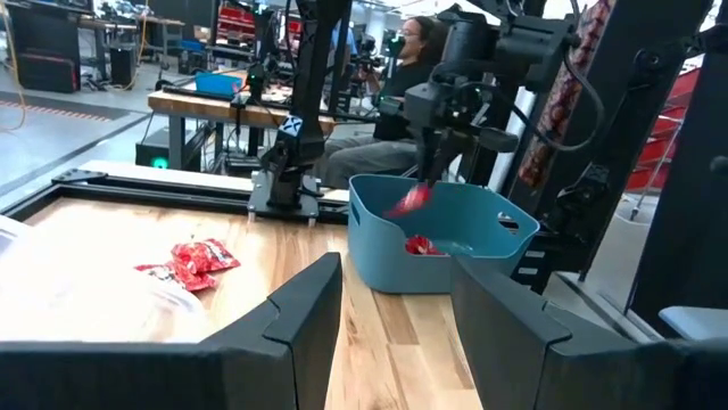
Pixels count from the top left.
What's the forward offset of the teal bin seen at (387, 246) from the fingertips along the tool axis?
[A] 212 mm
[B] 345 mm
[C] 80 mm
[D] 130 mm
B
